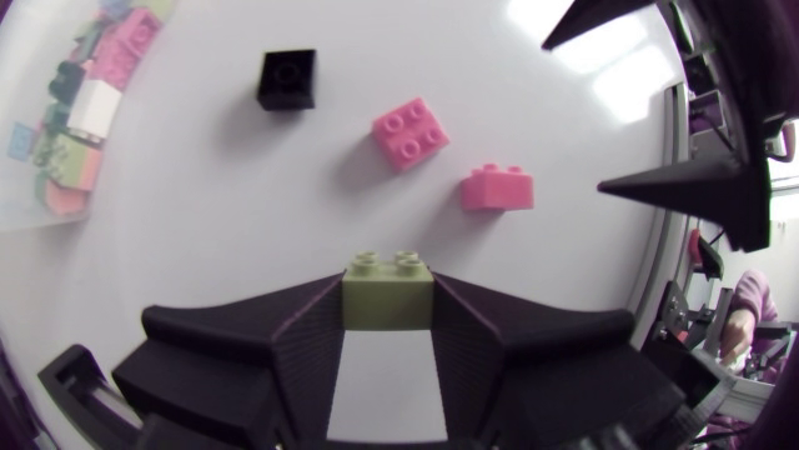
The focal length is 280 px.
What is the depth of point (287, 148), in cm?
15.6
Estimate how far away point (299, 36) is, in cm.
16.1
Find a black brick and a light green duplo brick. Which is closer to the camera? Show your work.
Black brick: pixel (289, 78), depth ≈ 14.0 cm
Light green duplo brick: pixel (388, 278), depth ≈ 9.2 cm
Depths: 9.2 < 14.0
Closer: light green duplo brick
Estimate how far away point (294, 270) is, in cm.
15.1
